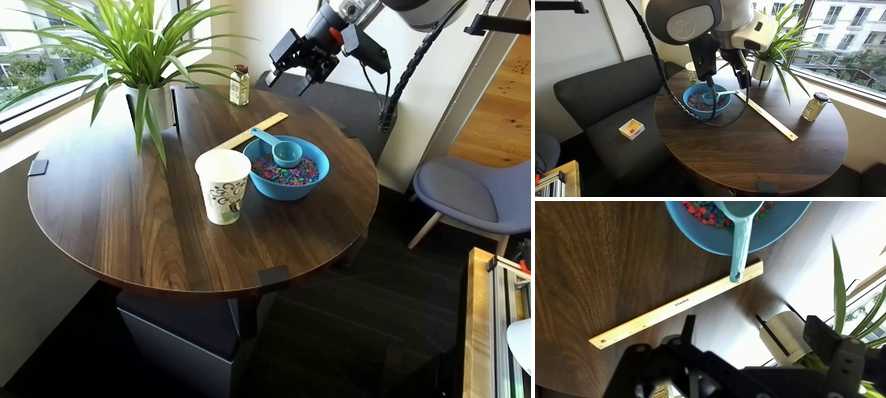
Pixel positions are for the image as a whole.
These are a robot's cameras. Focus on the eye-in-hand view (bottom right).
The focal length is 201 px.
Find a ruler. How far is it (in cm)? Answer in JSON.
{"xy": [680, 303], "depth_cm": 33.8}
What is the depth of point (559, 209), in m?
0.200
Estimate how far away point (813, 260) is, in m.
0.407
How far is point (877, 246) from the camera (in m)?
0.462
